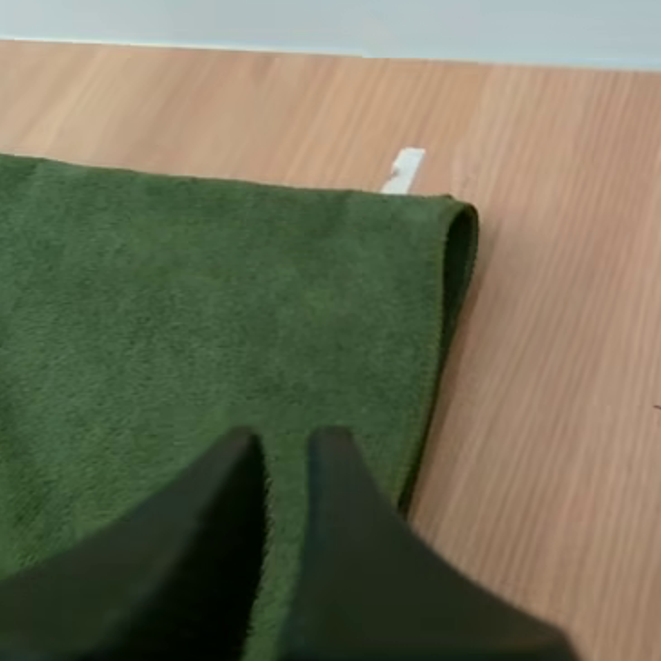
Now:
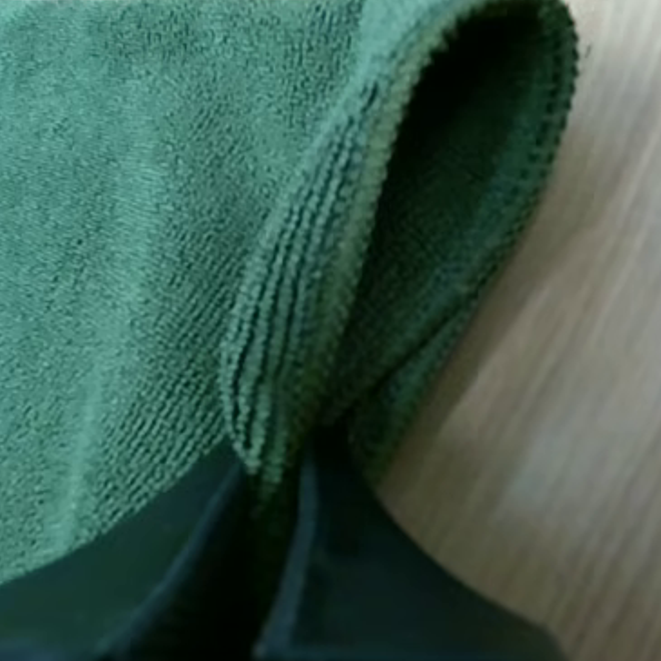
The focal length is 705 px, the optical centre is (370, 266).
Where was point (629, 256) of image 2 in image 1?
[467, 321]
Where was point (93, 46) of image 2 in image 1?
[151, 202]
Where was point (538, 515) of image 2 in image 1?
[429, 440]
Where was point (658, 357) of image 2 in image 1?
[481, 365]
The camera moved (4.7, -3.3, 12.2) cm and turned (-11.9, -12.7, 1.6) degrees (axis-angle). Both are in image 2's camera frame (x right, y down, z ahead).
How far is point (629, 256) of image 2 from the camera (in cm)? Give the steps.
Same point in image 1: (467, 321)
Lens distortion: small
Without the rotation = (467, 321) rotated by (11.9, 12.7, -1.6) degrees = (635, 167)
Parallax in y = 167 − 256 = -89 px
Pixels from centre = 167 − 266 = -99 px
Depth = (focal length × move down − pixels from centre × move ahead) ÷ parallax = (705 × (-3.3) − (-99) × 12.2) ÷ (-89) = (-2326.5 − (-1207.8)) ÷ (-89) = -1118.7 ÷ (-89) = 12.6 cm
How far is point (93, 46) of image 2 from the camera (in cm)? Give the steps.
Same point in image 1: (151, 202)
Lens distortion: small
Without the rotation = (151, 202) rotated by (11.9, 12.7, -1.6) degrees = (305, 59)
Parallax in x = 305 − 93 = 212 px
Pixels from centre = 305 − 370 = -65 px
Depth = (focal length × move right − pixels from centre × move ahead) ÷ parallax = (705 × 4.7 − (-65) × 12.2) ÷ 212 = (3313.5 − (-793)) ÷ 212 = 4106.5 ÷ 212 = 19.4 cm
